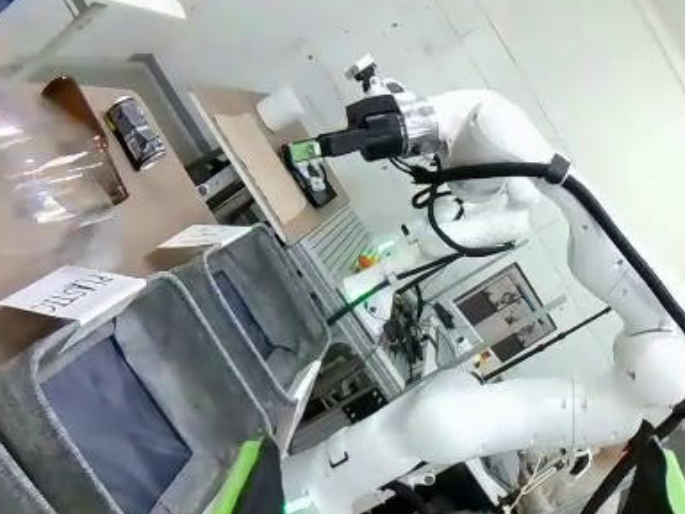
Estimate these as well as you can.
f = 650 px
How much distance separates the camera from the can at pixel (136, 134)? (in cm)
95.1 cm
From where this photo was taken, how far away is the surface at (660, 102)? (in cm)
322.0 cm
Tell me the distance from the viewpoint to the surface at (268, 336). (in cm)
103.9 cm
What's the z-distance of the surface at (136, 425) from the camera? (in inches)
25.3 in
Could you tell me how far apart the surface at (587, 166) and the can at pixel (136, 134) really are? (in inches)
116.6 in
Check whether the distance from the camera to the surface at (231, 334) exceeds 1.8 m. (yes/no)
No
